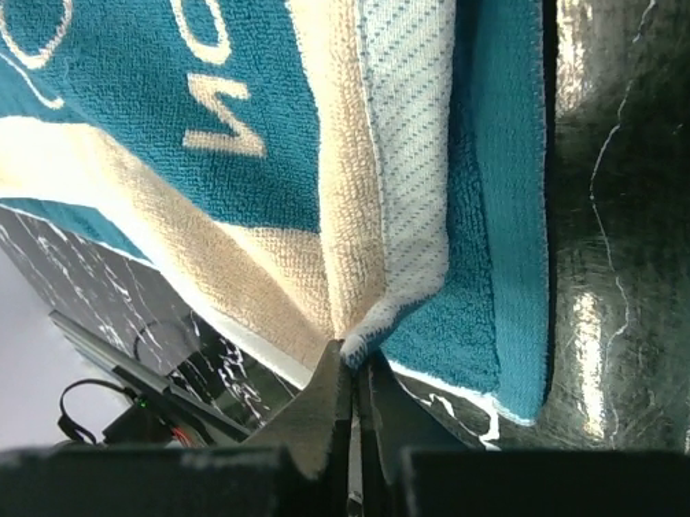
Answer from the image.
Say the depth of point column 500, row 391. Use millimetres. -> 171 mm.
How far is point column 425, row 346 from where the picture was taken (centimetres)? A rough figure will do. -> 18 cm.
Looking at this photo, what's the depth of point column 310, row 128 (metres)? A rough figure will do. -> 0.15 m.
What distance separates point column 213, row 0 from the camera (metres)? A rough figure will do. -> 0.14 m.
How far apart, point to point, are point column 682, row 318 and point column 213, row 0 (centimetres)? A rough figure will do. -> 14 cm.
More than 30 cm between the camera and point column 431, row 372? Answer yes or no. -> No.
